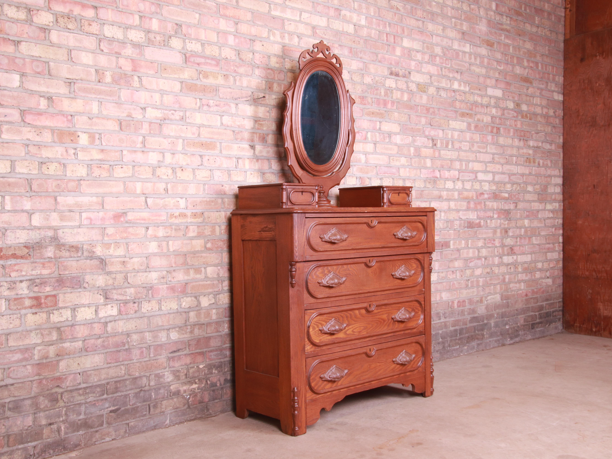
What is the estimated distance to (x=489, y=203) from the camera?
5141 mm

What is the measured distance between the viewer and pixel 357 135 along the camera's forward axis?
13.6 ft

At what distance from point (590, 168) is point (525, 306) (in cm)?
149

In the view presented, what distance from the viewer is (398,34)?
4.41m

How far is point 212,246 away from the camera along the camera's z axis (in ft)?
11.1

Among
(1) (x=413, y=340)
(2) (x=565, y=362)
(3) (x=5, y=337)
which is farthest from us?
(2) (x=565, y=362)

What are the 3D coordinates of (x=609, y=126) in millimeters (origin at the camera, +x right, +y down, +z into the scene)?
(2843, -963, 5405)

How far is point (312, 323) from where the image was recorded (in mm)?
3099

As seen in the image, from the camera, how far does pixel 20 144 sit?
8.91 ft

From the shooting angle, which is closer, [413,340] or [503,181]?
[413,340]

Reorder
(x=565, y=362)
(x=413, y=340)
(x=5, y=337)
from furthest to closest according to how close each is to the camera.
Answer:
1. (x=565, y=362)
2. (x=413, y=340)
3. (x=5, y=337)

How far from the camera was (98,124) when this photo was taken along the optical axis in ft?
9.68

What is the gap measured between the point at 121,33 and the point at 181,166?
75cm

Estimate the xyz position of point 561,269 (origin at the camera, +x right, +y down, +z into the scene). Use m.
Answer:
(2.58, 0.40, 5.84)

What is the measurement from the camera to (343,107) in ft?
12.5

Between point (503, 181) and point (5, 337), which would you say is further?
point (503, 181)

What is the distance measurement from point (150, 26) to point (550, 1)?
4266 millimetres

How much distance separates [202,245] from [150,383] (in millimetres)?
804

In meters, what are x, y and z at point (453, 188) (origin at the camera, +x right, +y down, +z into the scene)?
(1.23, -0.34, 4.84)

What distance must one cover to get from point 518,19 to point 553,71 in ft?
2.33

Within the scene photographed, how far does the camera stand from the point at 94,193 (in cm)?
294

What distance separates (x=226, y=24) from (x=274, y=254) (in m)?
1.40

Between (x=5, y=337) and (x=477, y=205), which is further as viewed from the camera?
(x=477, y=205)
